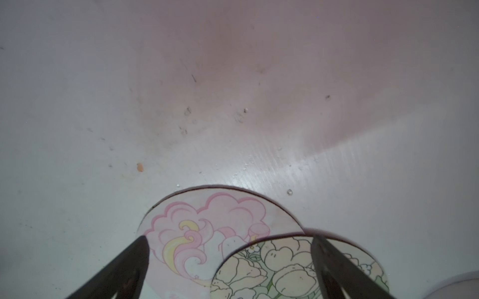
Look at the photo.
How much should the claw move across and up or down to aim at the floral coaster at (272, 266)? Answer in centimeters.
right: 3.8 centimeters, down: 8.4 centimeters
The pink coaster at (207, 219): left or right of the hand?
left
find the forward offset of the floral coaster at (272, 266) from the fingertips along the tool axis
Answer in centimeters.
about 3.8 centimeters
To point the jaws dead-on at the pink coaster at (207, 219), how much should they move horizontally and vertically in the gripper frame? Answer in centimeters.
left: 2.5 centimeters, down: 3.6 centimeters
